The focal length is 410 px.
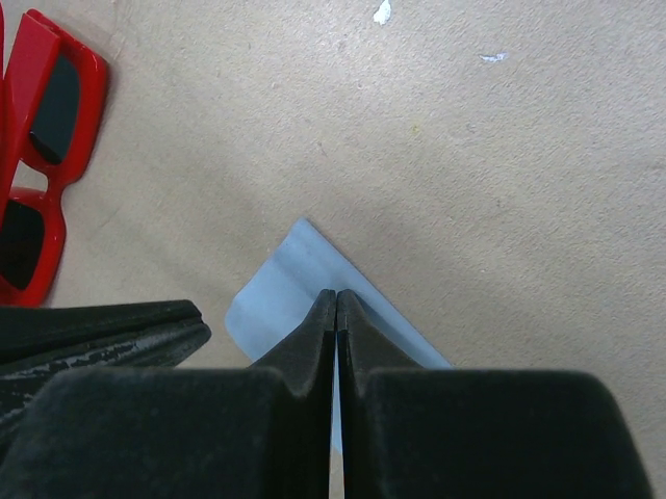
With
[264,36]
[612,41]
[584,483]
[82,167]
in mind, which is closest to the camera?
[584,483]

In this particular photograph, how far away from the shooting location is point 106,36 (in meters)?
0.165

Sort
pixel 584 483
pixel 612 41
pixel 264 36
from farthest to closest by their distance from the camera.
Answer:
pixel 264 36 → pixel 612 41 → pixel 584 483

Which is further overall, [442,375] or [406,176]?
[406,176]

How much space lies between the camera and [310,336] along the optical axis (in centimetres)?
9.8

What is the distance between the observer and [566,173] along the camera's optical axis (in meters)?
0.119

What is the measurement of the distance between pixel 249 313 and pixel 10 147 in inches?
4.72

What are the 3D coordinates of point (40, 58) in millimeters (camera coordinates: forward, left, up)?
(155, 115, 76)

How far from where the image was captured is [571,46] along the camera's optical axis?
0.366ft

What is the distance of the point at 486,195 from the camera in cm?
12.8

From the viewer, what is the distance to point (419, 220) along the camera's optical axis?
13.8 cm

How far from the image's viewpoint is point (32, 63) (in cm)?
15.7

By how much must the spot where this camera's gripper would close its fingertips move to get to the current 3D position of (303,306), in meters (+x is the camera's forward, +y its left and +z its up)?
(0.011, 0.013, -0.004)

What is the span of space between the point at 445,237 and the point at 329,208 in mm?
42

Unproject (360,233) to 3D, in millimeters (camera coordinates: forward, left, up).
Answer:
(146, -7, 8)

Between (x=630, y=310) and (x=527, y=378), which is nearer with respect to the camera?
(x=527, y=378)

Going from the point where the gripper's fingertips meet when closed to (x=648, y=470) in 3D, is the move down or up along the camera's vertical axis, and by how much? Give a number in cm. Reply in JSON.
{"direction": "down", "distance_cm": 5.4}

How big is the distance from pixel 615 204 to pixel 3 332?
0.515 ft

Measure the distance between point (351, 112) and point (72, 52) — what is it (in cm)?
11.7

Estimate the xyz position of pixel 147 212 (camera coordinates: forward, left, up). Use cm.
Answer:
(17.9, 8.5, 1.9)

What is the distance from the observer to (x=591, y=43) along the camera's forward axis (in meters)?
0.110

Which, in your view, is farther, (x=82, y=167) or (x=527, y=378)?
(x=82, y=167)

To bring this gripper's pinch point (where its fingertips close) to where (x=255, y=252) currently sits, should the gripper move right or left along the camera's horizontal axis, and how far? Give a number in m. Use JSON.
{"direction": "left", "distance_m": 0.033}

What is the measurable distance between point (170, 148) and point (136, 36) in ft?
0.146

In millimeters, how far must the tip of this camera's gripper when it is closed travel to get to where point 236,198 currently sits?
56

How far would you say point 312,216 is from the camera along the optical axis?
5.95 inches

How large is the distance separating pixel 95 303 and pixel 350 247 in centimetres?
14.2
